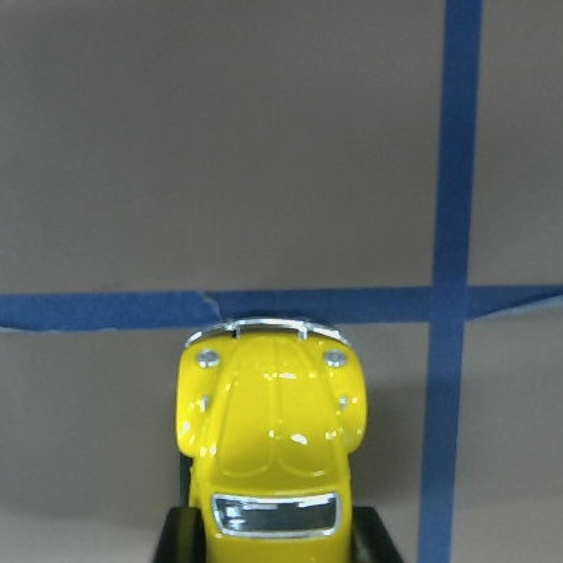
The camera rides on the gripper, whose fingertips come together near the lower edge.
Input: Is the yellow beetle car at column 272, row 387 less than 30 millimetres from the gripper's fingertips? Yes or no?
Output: No.
